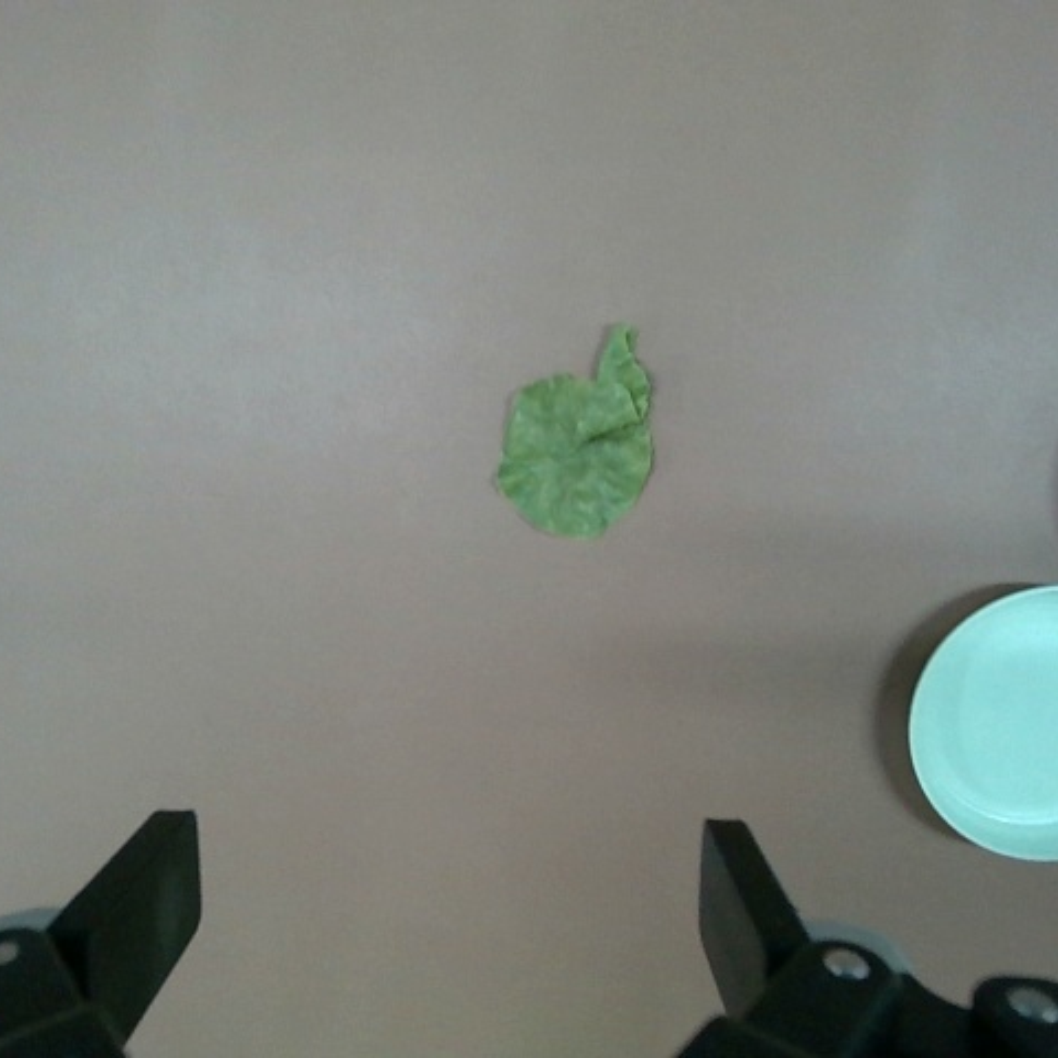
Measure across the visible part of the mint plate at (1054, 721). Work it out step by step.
Actual size ≈ 19.7 cm
Edge pixels: (1054, 587), (1054, 860)
Apparent size = 860 − 587 = 273 px
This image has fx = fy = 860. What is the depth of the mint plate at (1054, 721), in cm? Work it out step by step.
Depth = focal length × actual size ÷ apparent size = 860 × 19.7 ÷ 273 = 62.1 cm
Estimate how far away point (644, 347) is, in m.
0.593
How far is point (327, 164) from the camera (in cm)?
58.5
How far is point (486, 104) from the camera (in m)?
0.576
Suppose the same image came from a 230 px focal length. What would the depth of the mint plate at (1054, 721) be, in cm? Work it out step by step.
Depth = focal length × actual size ÷ apparent size = 230 × 19.7 ÷ 273 = 16.6 cm
